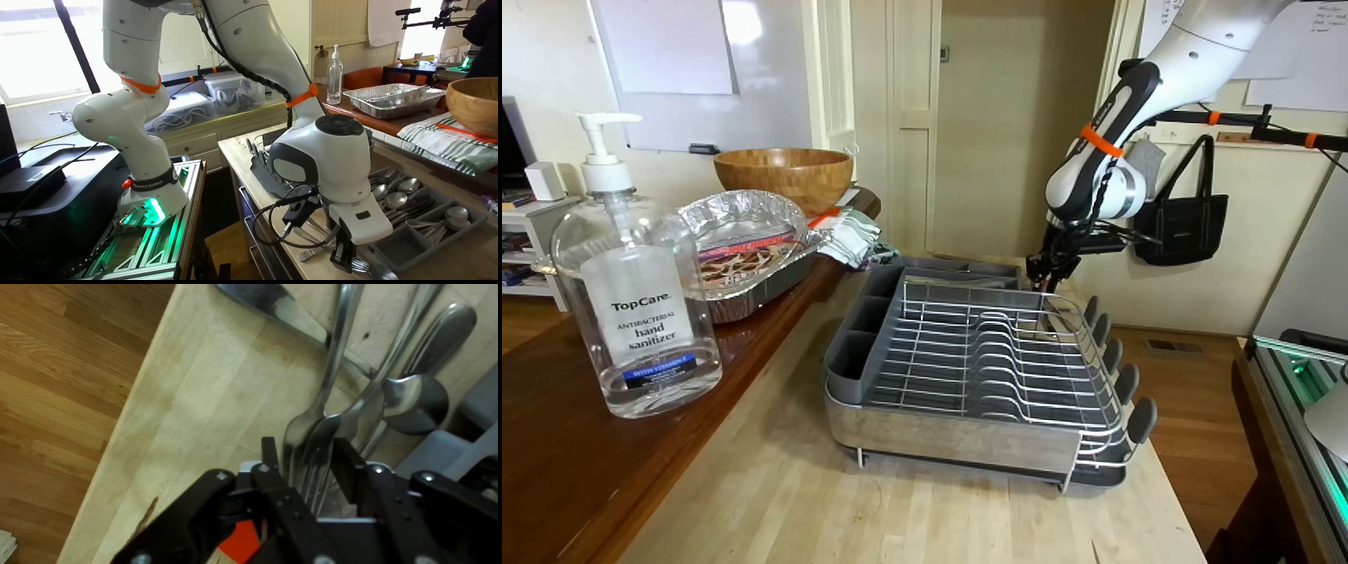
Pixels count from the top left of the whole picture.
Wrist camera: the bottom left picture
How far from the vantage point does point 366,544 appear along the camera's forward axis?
0.085 m

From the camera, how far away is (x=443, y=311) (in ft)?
0.490

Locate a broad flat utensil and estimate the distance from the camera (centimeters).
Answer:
[256, 297], 13.6 centimeters

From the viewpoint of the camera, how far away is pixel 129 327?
3.211ft

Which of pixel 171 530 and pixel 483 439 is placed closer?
pixel 171 530

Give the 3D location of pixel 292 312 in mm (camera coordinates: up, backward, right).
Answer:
(56, -141, 20)

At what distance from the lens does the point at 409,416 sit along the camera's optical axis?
0.553 ft

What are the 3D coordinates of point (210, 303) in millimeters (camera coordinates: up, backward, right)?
(59, -138, -20)

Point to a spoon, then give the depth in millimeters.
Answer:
(418, 404), 166 millimeters

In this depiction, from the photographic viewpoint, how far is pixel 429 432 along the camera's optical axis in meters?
0.177

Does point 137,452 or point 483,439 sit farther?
point 137,452

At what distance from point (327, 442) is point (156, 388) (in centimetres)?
10.4

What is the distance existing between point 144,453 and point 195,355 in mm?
68

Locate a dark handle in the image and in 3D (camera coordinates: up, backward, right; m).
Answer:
(446, 335), at (0.048, -0.153, 0.105)

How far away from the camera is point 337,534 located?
0.294 ft

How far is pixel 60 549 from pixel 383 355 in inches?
69.44

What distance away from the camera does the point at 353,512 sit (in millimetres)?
194

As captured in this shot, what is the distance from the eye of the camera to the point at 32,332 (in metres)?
0.969

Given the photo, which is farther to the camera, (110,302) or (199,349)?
(110,302)

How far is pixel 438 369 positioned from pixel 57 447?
1.362 metres
